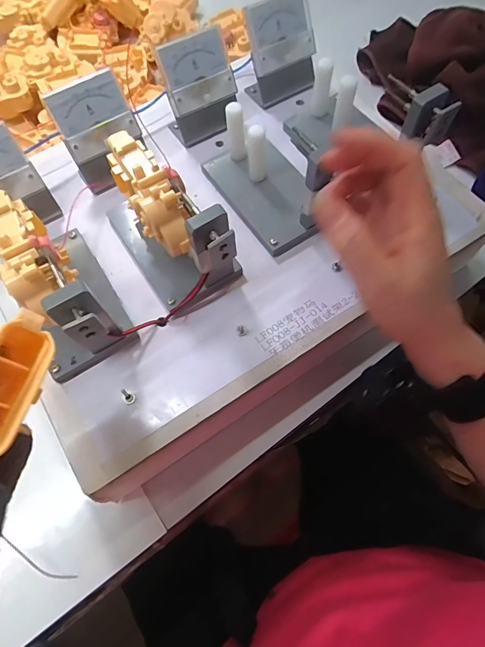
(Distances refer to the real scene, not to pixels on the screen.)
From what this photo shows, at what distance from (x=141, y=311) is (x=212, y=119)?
204mm

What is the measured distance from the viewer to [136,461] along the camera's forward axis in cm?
27.5

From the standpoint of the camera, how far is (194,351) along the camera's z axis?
30.2cm

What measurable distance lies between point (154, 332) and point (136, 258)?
0.071 m

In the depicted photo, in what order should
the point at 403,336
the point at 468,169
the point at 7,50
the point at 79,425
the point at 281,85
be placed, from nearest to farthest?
the point at 403,336 → the point at 79,425 → the point at 281,85 → the point at 468,169 → the point at 7,50

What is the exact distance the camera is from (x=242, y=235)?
347 mm

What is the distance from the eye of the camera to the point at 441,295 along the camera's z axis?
23.7cm

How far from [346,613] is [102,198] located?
0.408m

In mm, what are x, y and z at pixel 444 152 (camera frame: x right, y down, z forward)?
(236, -200, 458)

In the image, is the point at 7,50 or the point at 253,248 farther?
the point at 7,50

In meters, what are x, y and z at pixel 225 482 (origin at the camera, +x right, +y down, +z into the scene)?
(-0.015, 0.137, 0.339)

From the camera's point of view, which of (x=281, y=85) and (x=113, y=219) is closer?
(x=113, y=219)

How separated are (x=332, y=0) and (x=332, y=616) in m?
0.781

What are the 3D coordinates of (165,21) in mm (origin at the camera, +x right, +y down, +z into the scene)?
(-94, -368, 477)

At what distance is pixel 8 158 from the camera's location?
1.031 feet

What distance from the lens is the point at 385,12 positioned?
55.3 centimetres

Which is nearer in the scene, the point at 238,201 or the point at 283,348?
the point at 283,348

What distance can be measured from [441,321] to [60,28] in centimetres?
61.6

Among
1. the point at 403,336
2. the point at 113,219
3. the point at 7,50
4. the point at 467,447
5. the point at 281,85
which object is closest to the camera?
the point at 403,336

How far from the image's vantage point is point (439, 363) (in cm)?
26.0

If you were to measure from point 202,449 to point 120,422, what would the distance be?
0.088 m

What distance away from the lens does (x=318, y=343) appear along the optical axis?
12.00 inches

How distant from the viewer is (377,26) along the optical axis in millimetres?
542
